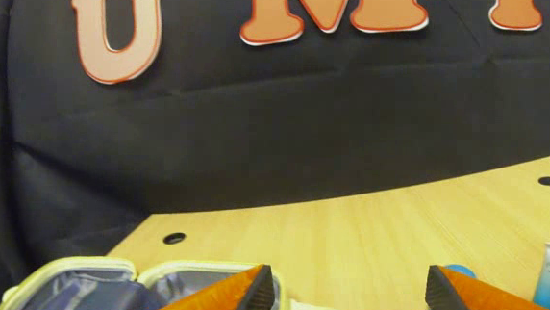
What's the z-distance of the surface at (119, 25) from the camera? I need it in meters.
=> Depth: 0.606 m.
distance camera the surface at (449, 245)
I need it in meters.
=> Around 0.425 m.
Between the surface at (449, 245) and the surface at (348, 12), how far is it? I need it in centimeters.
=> The distance is about 53.7 cm.
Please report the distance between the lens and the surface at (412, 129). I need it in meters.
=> 0.630 m from the camera.
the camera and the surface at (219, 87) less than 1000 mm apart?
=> Yep
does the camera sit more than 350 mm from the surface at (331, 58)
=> Yep
